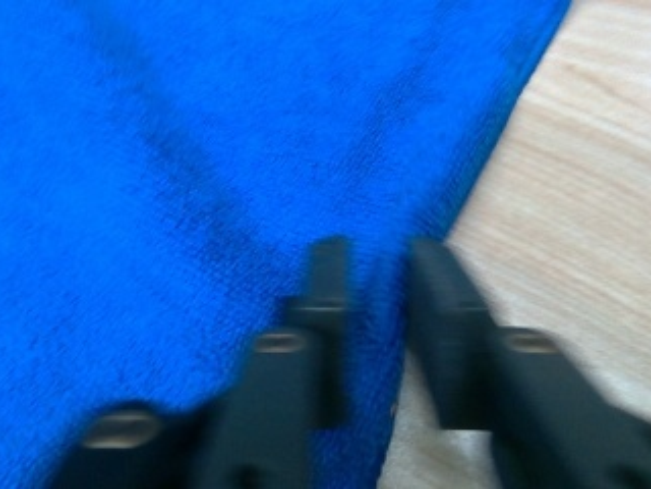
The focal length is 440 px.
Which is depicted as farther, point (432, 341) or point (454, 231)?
point (454, 231)

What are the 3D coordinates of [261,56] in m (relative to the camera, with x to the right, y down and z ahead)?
(-0.023, -0.069, 0.162)

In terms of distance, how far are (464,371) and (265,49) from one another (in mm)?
139

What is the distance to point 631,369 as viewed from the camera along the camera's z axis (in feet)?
0.336

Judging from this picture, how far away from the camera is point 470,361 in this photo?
0.228 feet

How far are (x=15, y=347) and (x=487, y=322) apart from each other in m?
0.103

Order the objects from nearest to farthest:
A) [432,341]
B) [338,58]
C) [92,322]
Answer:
[432,341] → [92,322] → [338,58]

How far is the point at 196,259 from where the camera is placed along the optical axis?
107 mm

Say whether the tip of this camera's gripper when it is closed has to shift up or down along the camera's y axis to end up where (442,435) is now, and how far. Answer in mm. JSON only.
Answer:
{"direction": "down", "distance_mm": 38}

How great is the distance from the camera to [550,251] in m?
0.118

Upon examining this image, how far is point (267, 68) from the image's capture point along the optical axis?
15.8 cm

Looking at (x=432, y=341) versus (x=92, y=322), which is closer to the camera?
(x=432, y=341)

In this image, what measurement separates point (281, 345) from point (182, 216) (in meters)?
0.065

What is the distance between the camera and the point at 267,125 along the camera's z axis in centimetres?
13.9

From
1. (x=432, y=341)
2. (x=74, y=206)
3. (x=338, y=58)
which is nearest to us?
(x=432, y=341)

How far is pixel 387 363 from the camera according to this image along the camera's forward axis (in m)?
0.091

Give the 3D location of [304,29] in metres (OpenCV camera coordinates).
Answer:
(-0.008, -0.081, 0.166)

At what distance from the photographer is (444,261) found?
0.279ft

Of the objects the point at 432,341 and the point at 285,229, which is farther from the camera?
the point at 285,229

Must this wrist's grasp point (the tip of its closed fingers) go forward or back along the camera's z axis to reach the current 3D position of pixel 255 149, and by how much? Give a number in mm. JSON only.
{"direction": "forward", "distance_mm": 21}

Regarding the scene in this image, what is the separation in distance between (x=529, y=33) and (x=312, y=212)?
105 millimetres

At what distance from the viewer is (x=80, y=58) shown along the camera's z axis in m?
0.170

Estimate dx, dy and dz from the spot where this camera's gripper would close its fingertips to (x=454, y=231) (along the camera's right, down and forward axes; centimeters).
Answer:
(2.1, -1.0, 0.0)

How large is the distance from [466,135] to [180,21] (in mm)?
122

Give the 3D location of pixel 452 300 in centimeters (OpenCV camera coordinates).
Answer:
(2.1, 0.9, 7.2)

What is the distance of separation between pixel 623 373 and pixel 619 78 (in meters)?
0.098

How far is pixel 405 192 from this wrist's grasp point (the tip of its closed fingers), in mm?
21
